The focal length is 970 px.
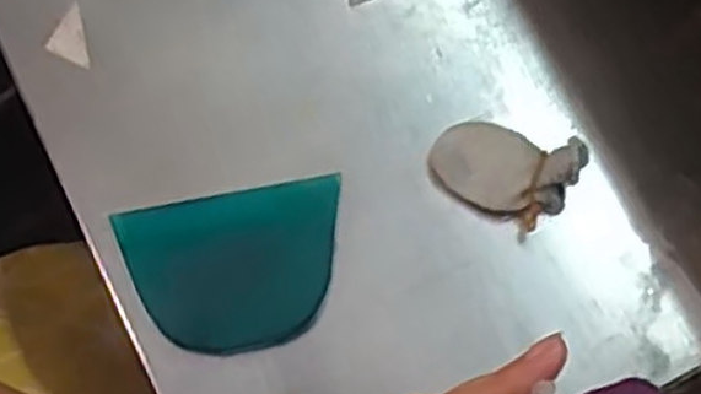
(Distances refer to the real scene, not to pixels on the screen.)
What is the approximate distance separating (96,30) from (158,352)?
137 mm

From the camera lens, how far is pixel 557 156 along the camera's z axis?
1.158ft

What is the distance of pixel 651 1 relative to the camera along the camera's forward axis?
39.6 centimetres

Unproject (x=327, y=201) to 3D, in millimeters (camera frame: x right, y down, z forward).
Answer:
(-9, 2, 365)

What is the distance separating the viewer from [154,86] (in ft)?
1.276

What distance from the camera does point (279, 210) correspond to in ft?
1.195

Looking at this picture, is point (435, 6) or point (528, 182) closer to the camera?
point (528, 182)

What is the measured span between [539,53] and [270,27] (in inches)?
4.31

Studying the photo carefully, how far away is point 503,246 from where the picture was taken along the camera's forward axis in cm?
36.5

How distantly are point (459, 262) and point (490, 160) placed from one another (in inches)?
1.57

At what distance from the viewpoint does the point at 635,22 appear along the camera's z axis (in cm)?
39.4

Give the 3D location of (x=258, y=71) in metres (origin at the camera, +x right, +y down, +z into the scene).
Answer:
(-0.037, -0.050, 0.387)

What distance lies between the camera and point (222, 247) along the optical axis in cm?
35.8

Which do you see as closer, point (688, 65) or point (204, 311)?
point (204, 311)

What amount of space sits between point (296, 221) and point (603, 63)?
0.141 metres

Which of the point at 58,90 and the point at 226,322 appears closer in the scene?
the point at 226,322

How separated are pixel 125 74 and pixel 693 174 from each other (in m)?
0.229

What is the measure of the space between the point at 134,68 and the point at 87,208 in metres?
0.063

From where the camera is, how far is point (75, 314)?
0.478 m

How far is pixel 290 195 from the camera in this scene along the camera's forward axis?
1.206 ft

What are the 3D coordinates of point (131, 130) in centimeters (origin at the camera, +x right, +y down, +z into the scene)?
(-8.6, -2.6, 38.1)
